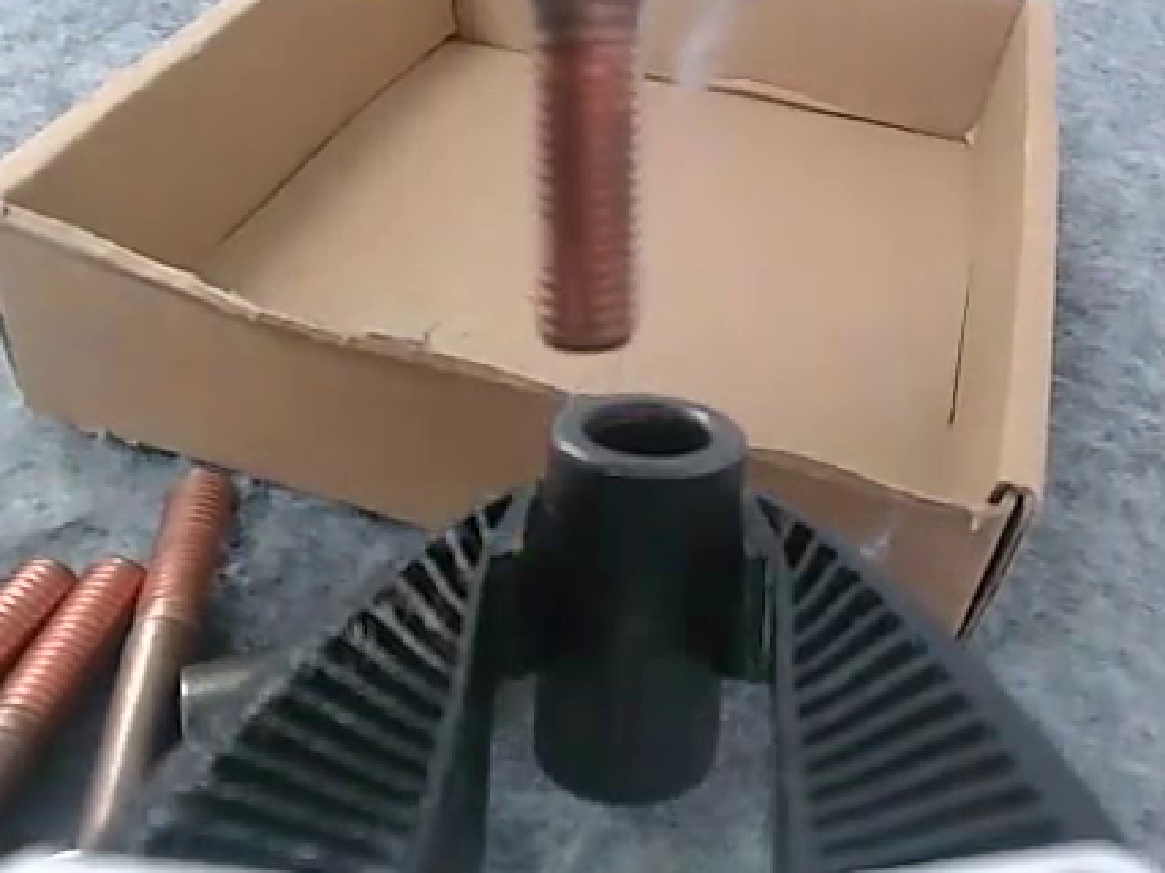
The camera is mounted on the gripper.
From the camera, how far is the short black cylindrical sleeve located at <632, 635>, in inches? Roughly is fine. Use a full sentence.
In this image, the depth of the short black cylindrical sleeve located at <632, 635> is roughly 4 inches.

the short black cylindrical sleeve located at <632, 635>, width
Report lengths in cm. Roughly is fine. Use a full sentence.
The width of the short black cylindrical sleeve located at <632, 635> is 2 centimetres.

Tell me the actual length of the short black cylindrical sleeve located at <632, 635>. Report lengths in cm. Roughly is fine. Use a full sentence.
Measured along its longest side, the short black cylindrical sleeve located at <632, 635> is about 4 centimetres.

